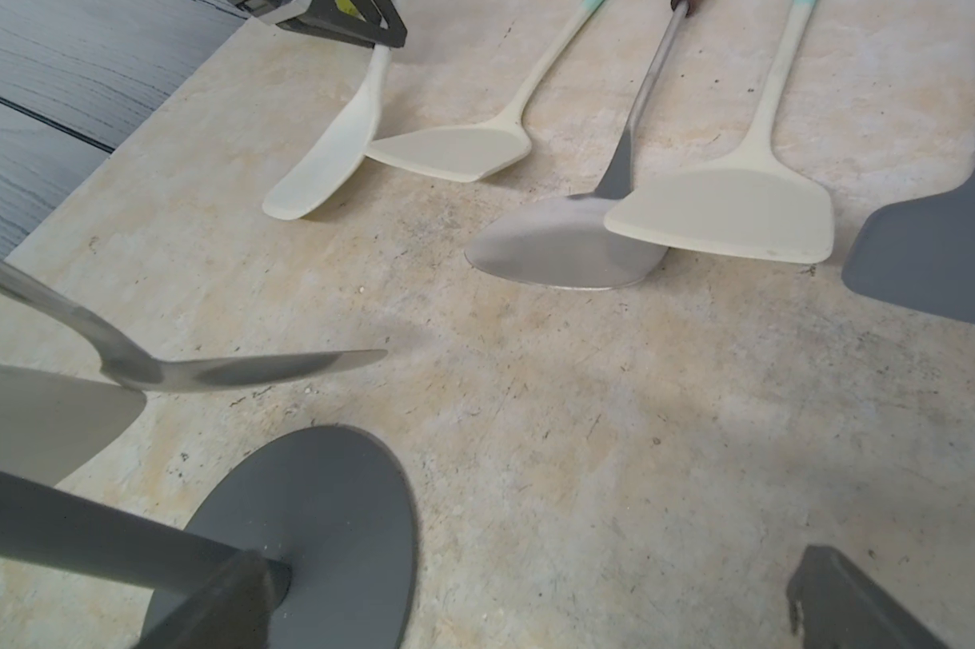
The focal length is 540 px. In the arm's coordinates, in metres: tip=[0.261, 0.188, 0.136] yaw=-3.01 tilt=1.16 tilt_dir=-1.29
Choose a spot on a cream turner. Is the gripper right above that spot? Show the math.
Cream turner: pixel (729, 220)
Where the gripper would land: (653, 635)
Gap right in the image: about 0.054 m
Gap up in the image: about 0.135 m
Image right, in the arm's axes = (cos(yaw), sin(yaw)) = (cos(-3.01), sin(-3.01)) = (-0.991, -0.131)
Image up, in the arm's axes = (-sin(yaw), cos(yaw)) = (0.131, -0.991)
Move = gap right * image right + gap up * image up = 0.054 * (-0.991, -0.131) + 0.135 * (0.131, -0.991) = (-0.036, -0.141) m
Target = tip + move = (0.261, 0.188) + (-0.036, -0.141) = (0.225, 0.047) m
Length of the move = sqrt((-0.036)^2 + (-0.141)^2) = 0.146 m
Lined up (within 0.02 m)? 0.146 >= 0.02, so no
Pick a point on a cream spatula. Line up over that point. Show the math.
Cream spatula: pixel (454, 149)
Where the gripper would land: (653, 635)
Gap right in the image: about -0.089 m
Gap up in the image: about 0.229 m
Image right, in the arm's axes = (cos(yaw), sin(yaw)) = (cos(-3.01), sin(-3.01)) = (-0.991, -0.131)
Image up, in the arm's axes = (-sin(yaw), cos(yaw)) = (0.131, -0.991)
Move = gap right * image right + gap up * image up = -0.089 * (-0.991, -0.131) + 0.229 * (0.131, -0.991) = (0.118, -0.215) m
Target = tip + move = (0.261, 0.188) + (0.118, -0.215) = (0.379, -0.027) m
Length of the move = sqrt(0.118^2 + (-0.215)^2) = 0.245 m
Lined up to begin with (within 0.02 m)? 0.245 >= 0.02, so no
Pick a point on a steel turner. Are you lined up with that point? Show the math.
Steel turner: pixel (561, 248)
Where the gripper would land: (653, 635)
Gap right in the image: about -0.024 m
Gap up in the image: about 0.146 m
Image right, in the arm's axes = (cos(yaw), sin(yaw)) = (cos(-3.01), sin(-3.01)) = (-0.991, -0.131)
Image up, in the arm's axes = (-sin(yaw), cos(yaw)) = (0.131, -0.991)
Move = gap right * image right + gap up * image up = -0.024 * (-0.991, -0.131) + 0.146 * (0.131, -0.991) = (0.043, -0.142) m
Target = tip + move = (0.261, 0.188) + (0.043, -0.142) = (0.304, 0.046) m
Length of the move = sqrt(0.043^2 + (-0.142)^2) = 0.148 m
Lined up (within 0.02 m)? 0.148 >= 0.02, so no
